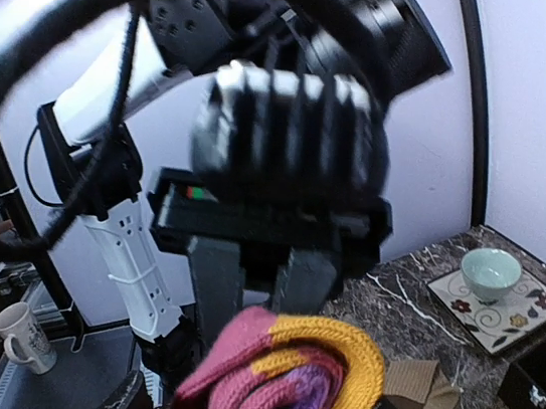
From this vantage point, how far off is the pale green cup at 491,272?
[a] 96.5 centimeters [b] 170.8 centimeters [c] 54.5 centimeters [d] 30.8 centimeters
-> [c]
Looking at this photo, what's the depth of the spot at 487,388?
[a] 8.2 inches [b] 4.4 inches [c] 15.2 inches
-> [c]
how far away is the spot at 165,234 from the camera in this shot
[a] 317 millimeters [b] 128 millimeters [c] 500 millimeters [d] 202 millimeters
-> [b]
